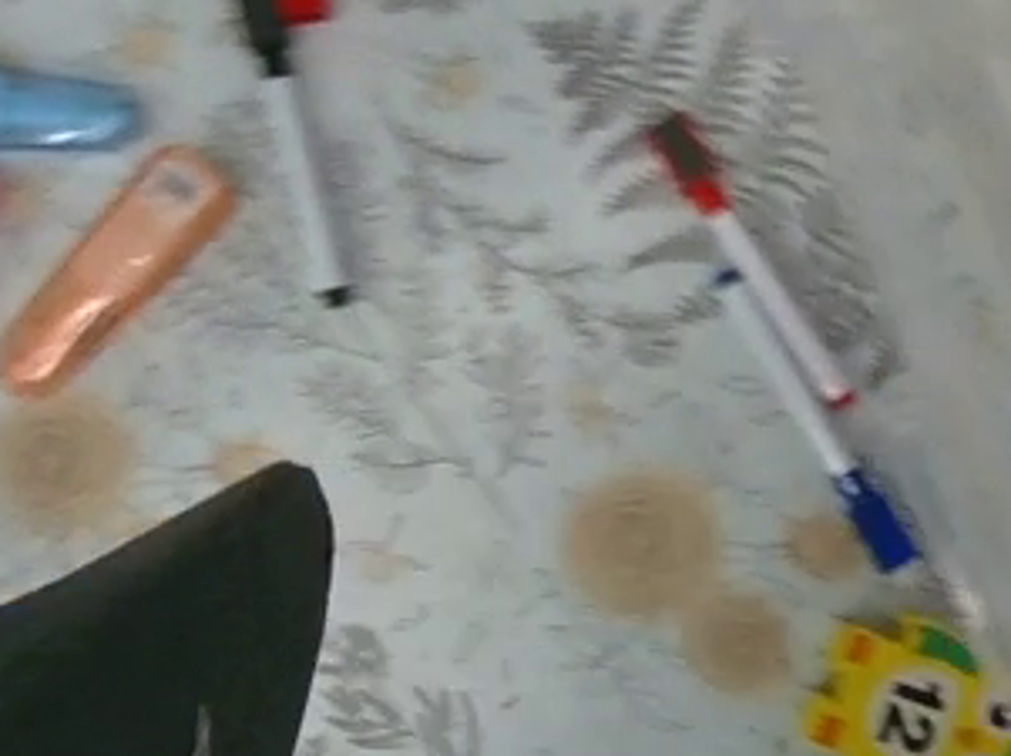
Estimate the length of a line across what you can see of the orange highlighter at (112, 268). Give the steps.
True size: about 8.5 cm
Edges: (7, 382), (210, 163)
Size in pixels = sqrt((210 - 7)^2 + (382 - 163)^2) = 299 px
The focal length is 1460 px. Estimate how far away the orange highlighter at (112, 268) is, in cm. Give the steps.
Distance = focal length * true size / size in pixels = 1460 * 8.5 / 299 = 41.5 cm
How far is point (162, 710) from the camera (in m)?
0.106
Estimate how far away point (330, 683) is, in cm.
42.3
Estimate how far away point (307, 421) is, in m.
0.432
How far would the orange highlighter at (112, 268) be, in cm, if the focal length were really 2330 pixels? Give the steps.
Distance = focal length * true size / size in pixels = 2330 * 8.5 / 299 = 66.2 cm
